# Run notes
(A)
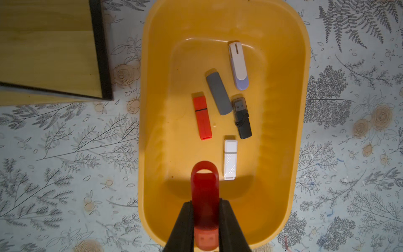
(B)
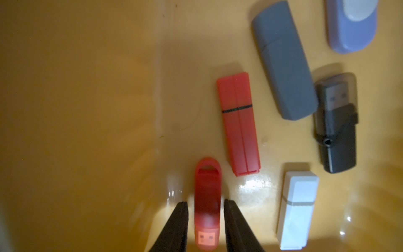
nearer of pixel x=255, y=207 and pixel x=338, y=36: Pixel x=338, y=36.
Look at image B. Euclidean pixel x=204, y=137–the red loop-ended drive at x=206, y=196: 0.036 meters.
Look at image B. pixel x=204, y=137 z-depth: 0.092 meters.
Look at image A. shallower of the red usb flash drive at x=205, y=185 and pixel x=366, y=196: The red usb flash drive at x=205, y=185.
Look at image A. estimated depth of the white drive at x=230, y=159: 0.202 meters.
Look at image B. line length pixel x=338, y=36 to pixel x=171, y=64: 0.090 meters.
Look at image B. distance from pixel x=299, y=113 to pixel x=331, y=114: 0.018 meters.
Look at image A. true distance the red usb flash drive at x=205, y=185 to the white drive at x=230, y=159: 0.126 meters.
